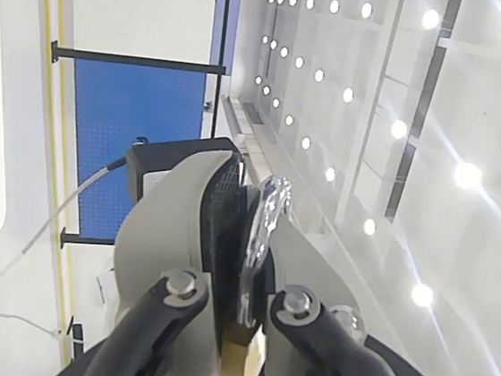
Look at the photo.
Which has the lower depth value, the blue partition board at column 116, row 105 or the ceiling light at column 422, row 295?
The blue partition board
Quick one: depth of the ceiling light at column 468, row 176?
518.2 cm
